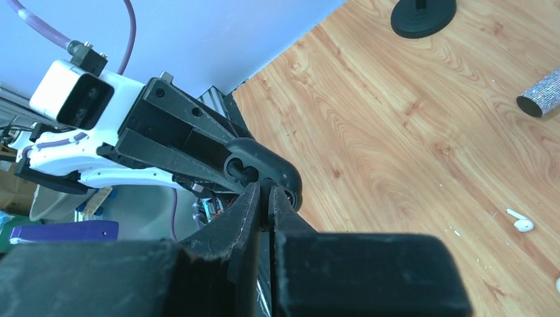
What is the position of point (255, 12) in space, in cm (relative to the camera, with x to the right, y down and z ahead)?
(-5.0, -33.1, 64.6)

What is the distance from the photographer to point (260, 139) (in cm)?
61.9

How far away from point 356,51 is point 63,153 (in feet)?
1.803

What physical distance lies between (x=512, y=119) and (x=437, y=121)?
0.311 ft

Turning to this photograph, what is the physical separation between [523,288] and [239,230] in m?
0.416

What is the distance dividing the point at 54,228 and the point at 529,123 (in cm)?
89.6

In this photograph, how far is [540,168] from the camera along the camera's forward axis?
1.202 feet

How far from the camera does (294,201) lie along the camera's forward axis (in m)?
0.188

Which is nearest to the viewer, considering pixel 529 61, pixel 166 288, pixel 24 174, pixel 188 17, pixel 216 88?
pixel 166 288

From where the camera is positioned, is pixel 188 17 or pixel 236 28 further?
pixel 236 28

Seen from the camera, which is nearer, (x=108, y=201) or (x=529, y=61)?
(x=529, y=61)

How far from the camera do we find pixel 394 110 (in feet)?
1.617

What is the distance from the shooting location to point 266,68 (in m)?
0.689

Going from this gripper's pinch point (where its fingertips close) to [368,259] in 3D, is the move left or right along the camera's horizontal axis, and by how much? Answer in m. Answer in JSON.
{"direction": "right", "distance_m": 0.016}

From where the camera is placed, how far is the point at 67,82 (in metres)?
0.191

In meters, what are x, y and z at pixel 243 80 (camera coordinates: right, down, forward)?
(-0.093, -0.210, 0.779)

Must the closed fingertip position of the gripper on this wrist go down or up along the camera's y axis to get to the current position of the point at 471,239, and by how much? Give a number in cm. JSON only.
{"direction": "down", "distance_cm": 9.2}

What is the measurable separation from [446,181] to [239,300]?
436mm

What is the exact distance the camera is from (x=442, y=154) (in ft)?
1.409

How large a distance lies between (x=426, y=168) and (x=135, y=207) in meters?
0.683

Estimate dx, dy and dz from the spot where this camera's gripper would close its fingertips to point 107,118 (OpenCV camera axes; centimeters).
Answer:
(-12.9, -4.9, 7.6)

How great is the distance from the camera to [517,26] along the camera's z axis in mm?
444

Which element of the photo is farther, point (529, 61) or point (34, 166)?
point (34, 166)

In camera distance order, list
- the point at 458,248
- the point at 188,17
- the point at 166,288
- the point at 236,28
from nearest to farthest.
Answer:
the point at 166,288, the point at 458,248, the point at 188,17, the point at 236,28

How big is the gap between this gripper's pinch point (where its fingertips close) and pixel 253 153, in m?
0.049

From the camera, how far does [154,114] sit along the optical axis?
0.239m

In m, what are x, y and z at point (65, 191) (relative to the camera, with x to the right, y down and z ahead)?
(-0.397, 0.064, 0.525)
